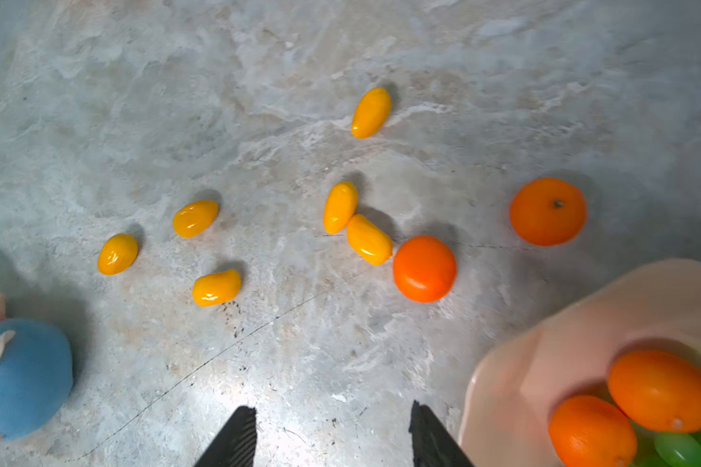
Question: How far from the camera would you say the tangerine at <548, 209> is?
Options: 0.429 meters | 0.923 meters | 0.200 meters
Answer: 0.200 meters

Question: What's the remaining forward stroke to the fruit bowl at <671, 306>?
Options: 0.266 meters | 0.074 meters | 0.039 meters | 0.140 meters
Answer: 0.074 meters

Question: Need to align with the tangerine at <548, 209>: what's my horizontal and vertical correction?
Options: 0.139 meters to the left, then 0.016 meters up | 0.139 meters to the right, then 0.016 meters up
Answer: 0.139 meters to the right, then 0.016 meters up

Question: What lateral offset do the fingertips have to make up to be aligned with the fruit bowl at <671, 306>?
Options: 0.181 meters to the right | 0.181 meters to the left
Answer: 0.181 meters to the right

